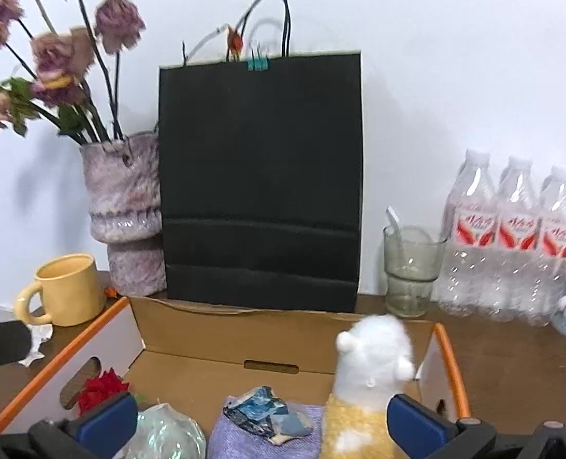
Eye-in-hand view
Q1. Give me the range from the camera to the spot at (339,385).
A1. 0.258 meters

Q2. The spot at (201,389) — depth?
A2. 0.357 meters

Q3. Which one is farther, camera-wise: the spot at (246,363) or the spot at (228,411)?
A3. the spot at (246,363)

